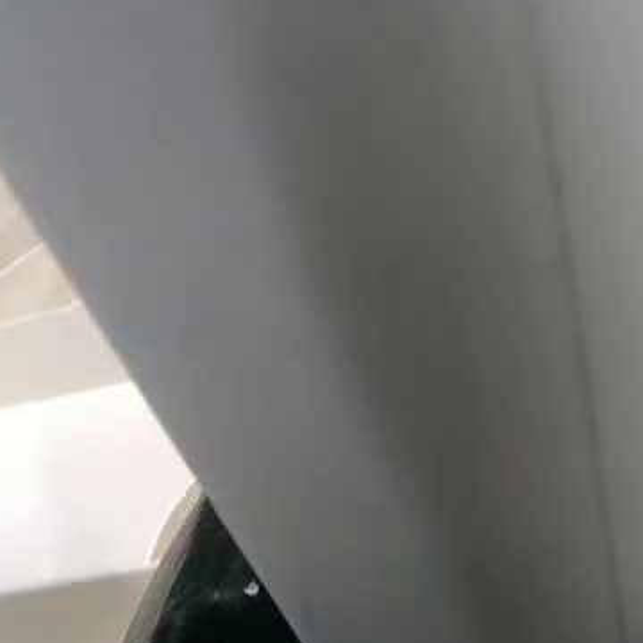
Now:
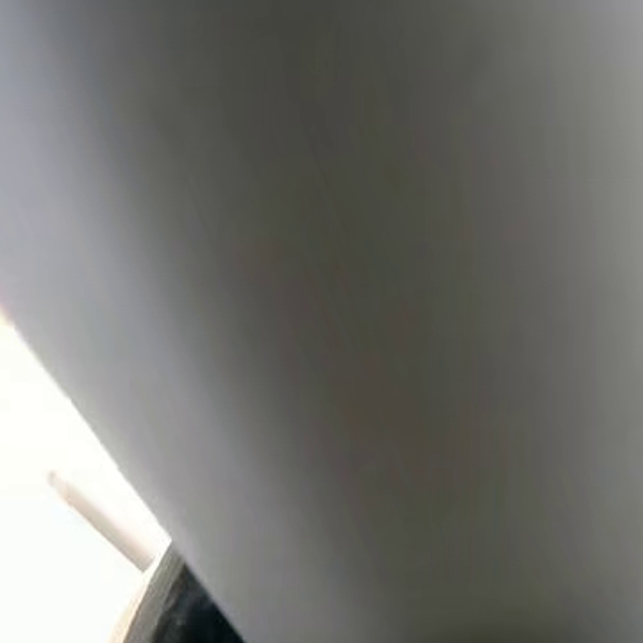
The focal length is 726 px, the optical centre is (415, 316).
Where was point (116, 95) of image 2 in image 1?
out of view
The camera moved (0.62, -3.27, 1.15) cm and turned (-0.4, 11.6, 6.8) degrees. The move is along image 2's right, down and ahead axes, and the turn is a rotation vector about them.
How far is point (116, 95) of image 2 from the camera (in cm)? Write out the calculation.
Same point in image 1: out of view, so can't triangulate
Estimated depth ≈ 4.2 cm
